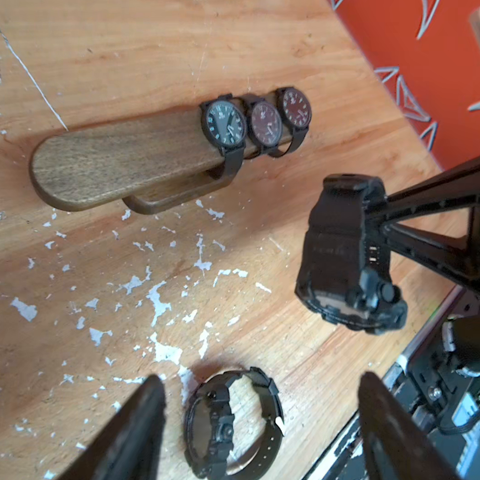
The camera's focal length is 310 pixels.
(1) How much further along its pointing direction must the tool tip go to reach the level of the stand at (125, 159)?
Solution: It's 0.15 m.
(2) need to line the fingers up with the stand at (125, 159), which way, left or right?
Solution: Left!
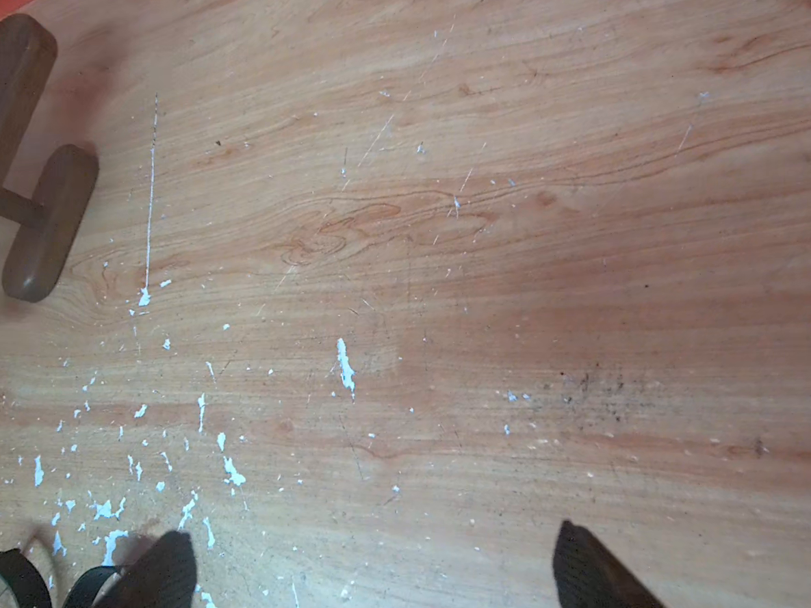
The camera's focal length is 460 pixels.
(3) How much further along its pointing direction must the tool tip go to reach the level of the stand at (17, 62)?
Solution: It's 0.28 m.
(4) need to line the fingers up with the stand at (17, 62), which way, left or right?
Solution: Left!
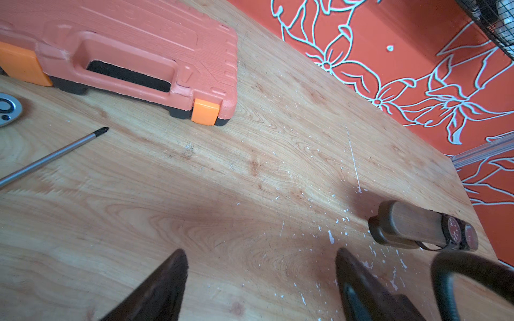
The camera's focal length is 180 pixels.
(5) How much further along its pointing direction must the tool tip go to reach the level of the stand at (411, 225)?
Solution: It's 0.12 m.
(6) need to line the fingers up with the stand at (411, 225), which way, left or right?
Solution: Right!
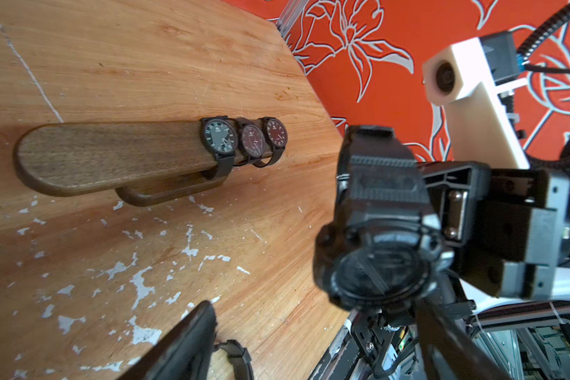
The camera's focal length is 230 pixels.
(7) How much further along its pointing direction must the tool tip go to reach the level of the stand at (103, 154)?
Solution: It's 0.11 m.
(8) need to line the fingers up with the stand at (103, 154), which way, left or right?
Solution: Left!
